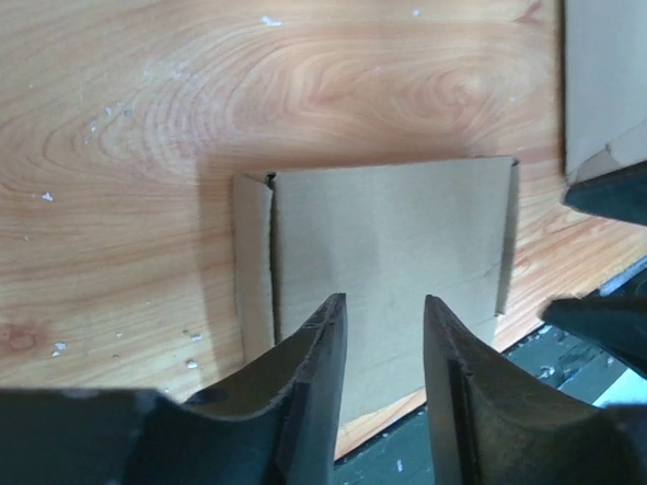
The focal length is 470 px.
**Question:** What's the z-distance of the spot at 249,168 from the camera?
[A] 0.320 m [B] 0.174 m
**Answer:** [B]

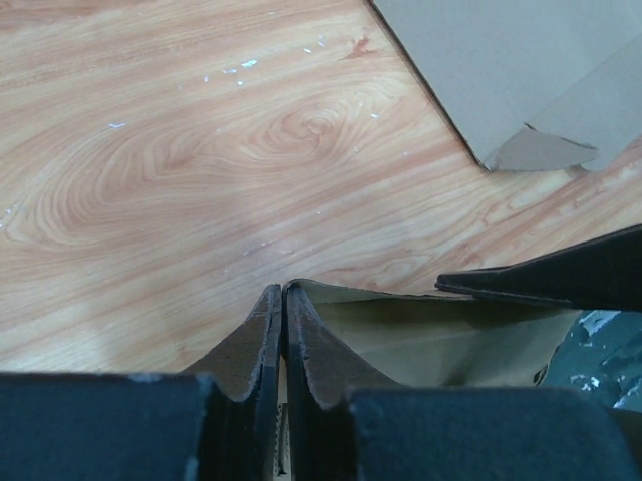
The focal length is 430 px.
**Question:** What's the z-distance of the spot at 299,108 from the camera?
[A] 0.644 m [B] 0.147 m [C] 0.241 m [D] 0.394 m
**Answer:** [C]

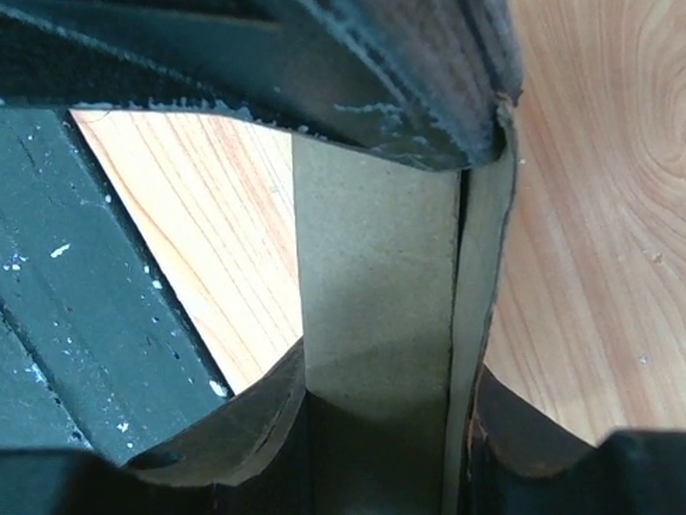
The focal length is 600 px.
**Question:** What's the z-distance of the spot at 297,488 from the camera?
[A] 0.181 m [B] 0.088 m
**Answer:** [B]

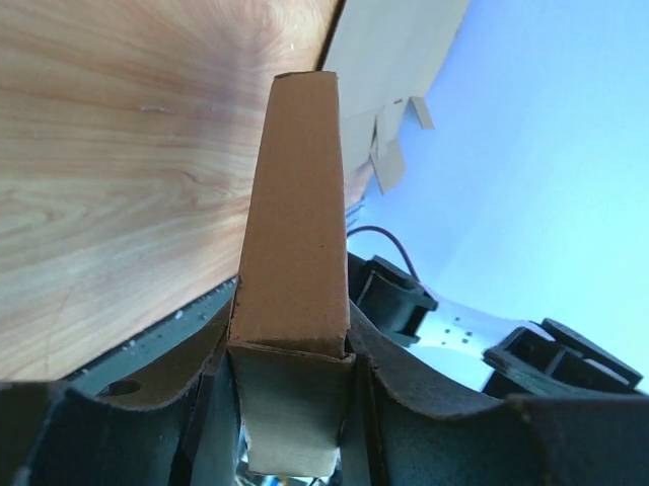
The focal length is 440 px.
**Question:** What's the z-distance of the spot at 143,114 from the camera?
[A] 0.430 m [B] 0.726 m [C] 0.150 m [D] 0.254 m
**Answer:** [C]

